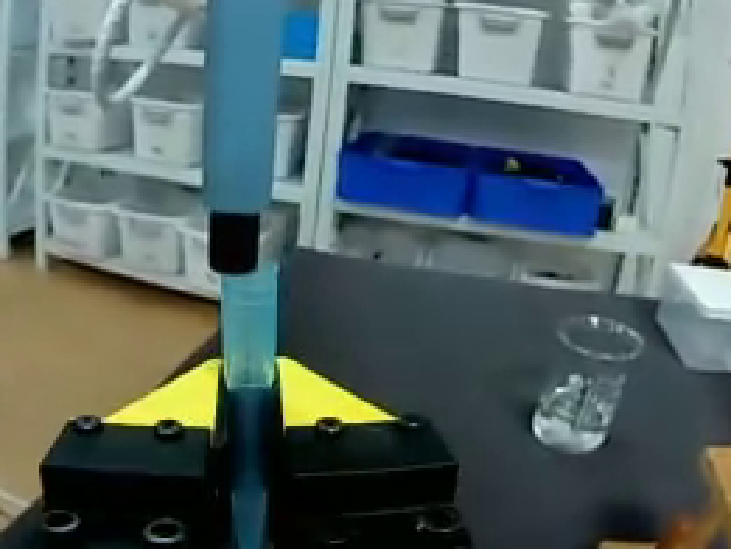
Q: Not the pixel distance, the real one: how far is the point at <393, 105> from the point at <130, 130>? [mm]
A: roughly 1069 mm
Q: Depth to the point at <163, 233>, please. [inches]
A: roughly 80.9 in
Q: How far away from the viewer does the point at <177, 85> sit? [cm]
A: roughly 235.3 cm
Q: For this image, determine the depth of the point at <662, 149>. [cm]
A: roughly 208.8 cm
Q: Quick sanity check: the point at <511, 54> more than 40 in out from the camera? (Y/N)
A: Y
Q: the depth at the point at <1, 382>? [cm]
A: roughly 149.4 cm
